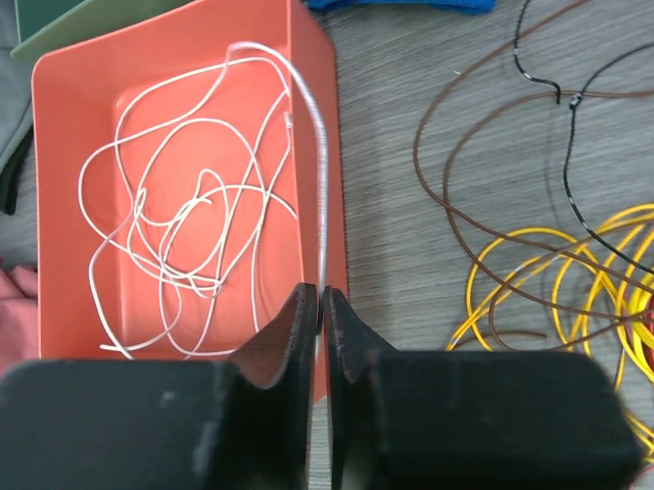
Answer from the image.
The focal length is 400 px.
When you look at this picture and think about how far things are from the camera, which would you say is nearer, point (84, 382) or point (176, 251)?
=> point (84, 382)
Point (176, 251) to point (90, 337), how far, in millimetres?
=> 82
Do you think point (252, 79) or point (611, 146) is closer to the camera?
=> point (611, 146)
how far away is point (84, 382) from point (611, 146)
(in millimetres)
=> 214
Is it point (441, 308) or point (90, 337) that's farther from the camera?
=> point (90, 337)
